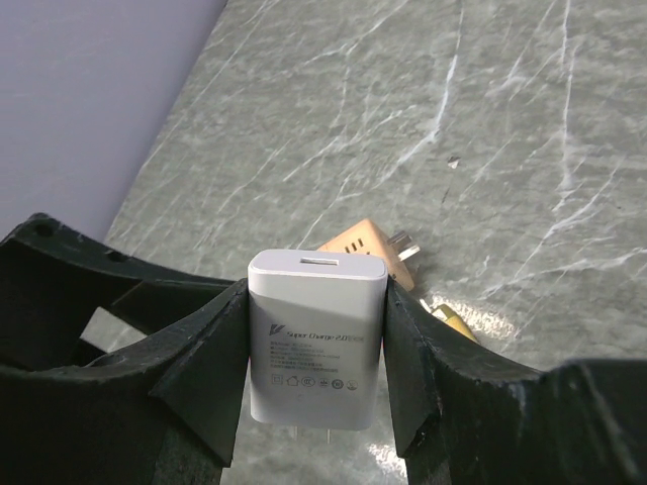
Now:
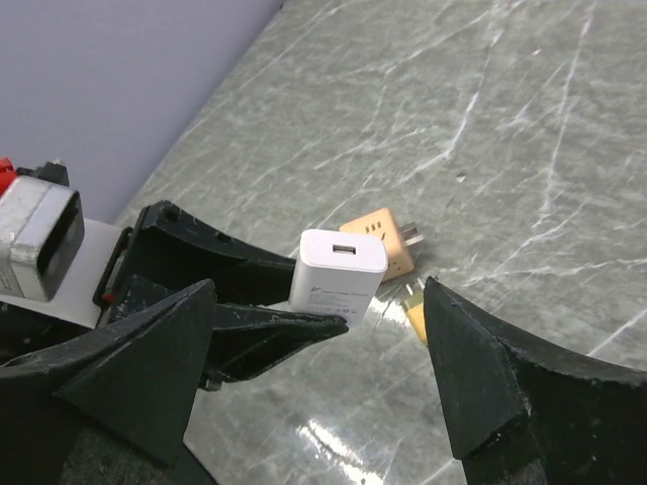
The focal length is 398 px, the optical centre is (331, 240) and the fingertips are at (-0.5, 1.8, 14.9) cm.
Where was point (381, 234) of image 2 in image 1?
[365, 253]
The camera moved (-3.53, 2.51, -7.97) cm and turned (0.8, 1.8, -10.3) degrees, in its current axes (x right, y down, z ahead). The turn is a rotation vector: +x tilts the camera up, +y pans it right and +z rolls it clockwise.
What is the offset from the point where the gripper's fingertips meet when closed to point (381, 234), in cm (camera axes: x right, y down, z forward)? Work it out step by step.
In image 1: (365, 253)
Lens distortion: small
Corrected for the turn = (365, 253) rotated by (-0.8, -1.8, 10.3) degrees = (349, 263)
Parallax in x = 349 - 381 = -32 px
Pixels from centre = 349 - 331 = 18 px
Depth = (focal length × move right - pixels from centre × move ahead) / parallax = (398 × (-3.53) - 18 × (-7.97)) / (-32) = (-1404.94 - (-143.46)) / (-32) = -1261.48 / (-32) = 39.4 cm
Right of the camera = (x - centre x) × depth / focal length = (381 - 331) × 39.4 / 398 = 4.9 cm
Down from the camera = (y - centre y) × depth / focal length = (234 - 240) × 39.4 / 398 = -0.6 cm
From the fingertips = (right, down, depth) - fingertips = (4.9, -0.6, 39.4) - (-0.5, 1.8, 14.9) = (5.4, -2.4, 24.5) cm
Would the fingertips close on that exact spot? no
